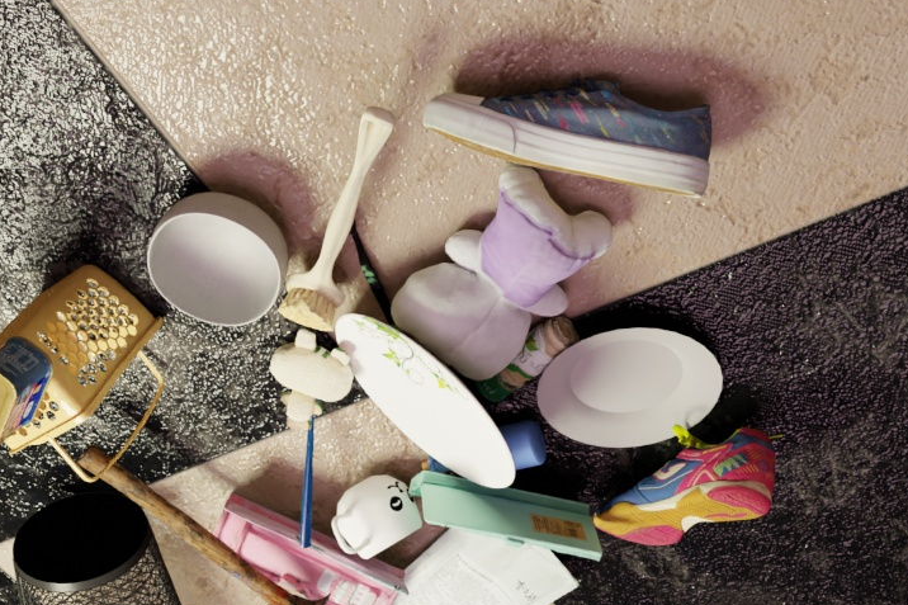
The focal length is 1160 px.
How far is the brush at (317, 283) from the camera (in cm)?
103.8
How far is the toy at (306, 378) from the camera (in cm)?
120.2
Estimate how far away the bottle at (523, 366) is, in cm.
113.2
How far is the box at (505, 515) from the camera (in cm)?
121.7
